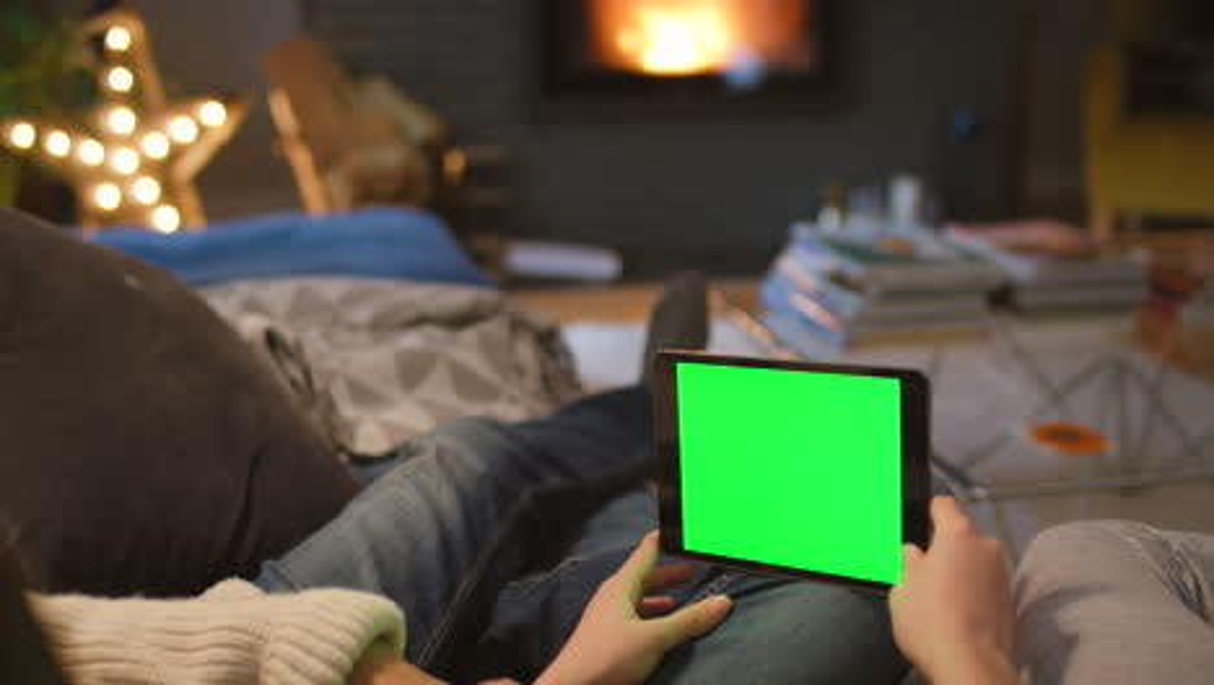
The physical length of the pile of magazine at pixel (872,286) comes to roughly 1.1 ft.
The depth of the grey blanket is 6.4 ft.
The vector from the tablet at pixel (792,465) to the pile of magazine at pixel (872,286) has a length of 3.5 ft.
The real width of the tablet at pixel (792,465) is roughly 0.7 ft.
